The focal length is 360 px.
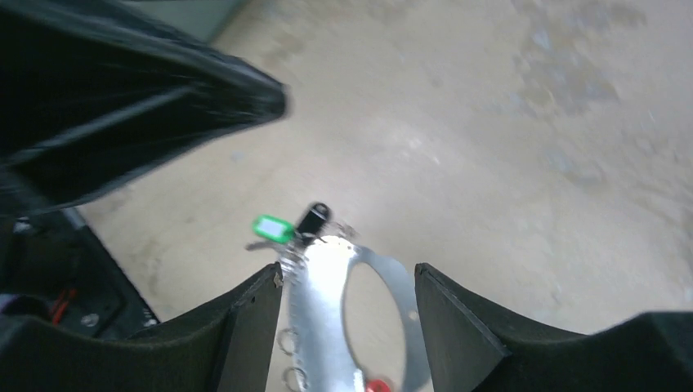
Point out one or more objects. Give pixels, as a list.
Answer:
- keyring (323,303)

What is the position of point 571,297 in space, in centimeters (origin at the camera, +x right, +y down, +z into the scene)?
(16.9, 7.5, 27.3)

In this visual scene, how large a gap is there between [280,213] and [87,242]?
0.25 m

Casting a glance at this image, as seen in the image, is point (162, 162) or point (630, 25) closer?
point (162, 162)

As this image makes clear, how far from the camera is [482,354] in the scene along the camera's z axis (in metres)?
0.07

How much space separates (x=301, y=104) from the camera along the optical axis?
40.2 centimetres

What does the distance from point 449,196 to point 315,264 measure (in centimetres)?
14.0

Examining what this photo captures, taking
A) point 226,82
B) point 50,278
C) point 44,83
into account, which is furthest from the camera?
point 50,278

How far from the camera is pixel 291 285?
1.108 feet

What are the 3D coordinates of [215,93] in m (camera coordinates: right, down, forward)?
(-0.043, -0.034, 0.111)

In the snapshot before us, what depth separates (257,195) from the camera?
38.0cm

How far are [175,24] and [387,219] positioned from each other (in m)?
0.34

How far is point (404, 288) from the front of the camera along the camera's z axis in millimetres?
309

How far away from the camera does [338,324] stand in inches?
12.37

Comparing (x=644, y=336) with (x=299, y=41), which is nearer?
(x=644, y=336)

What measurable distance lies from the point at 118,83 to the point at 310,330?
270 mm

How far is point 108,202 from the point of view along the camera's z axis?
436 millimetres

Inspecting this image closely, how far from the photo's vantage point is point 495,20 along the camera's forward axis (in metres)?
0.37
